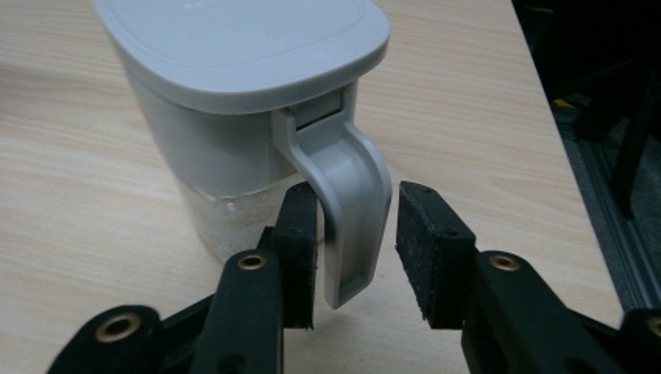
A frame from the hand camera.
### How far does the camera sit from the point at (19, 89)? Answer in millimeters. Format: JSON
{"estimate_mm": 245}

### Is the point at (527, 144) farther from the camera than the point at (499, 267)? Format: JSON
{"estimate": true}

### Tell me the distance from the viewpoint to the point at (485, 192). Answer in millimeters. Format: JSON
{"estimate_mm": 214}

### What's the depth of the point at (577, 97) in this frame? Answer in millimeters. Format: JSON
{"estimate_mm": 1240}

